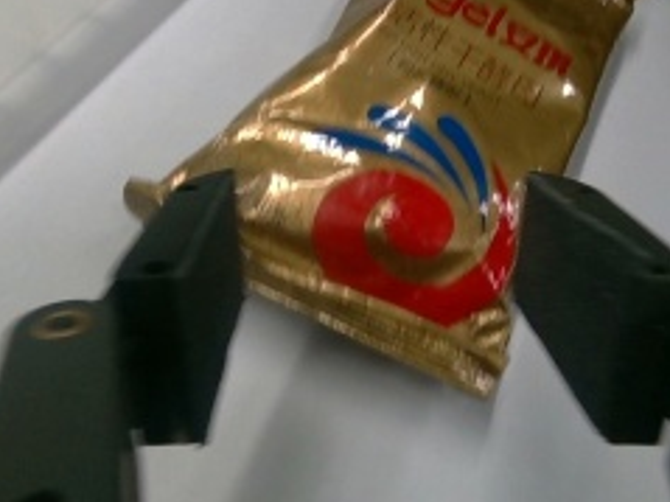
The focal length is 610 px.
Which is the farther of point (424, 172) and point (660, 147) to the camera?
point (660, 147)

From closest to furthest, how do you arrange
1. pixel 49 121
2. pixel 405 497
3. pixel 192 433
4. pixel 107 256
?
pixel 192 433
pixel 405 497
pixel 107 256
pixel 49 121

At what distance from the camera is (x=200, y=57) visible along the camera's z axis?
0.672 ft

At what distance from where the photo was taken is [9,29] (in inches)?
7.05

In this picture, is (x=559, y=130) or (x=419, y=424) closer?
(x=419, y=424)

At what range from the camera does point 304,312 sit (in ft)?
0.465

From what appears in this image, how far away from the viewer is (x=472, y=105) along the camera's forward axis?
0.532ft

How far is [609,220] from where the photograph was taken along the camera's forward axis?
3.47 inches

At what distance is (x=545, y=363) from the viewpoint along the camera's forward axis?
0.503ft

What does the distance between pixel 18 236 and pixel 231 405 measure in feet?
0.246

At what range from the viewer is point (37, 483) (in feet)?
0.173

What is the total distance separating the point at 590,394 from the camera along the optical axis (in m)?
0.088

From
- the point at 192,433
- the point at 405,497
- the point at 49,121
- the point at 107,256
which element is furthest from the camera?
the point at 49,121

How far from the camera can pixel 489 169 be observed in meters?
0.156

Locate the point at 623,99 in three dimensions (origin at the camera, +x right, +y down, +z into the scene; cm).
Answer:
(10.0, -5.3, 20.9)

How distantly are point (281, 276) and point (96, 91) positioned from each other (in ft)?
0.326

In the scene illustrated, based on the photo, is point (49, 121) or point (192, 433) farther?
point (49, 121)

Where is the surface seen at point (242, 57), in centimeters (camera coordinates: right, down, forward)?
(-3.2, -6.6, 20.6)

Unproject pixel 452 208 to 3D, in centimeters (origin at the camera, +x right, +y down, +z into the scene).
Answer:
(2.9, -1.0, 14.7)

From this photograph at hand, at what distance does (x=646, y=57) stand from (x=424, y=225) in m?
0.139

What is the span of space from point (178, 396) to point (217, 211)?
29mm

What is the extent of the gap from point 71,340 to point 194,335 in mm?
16
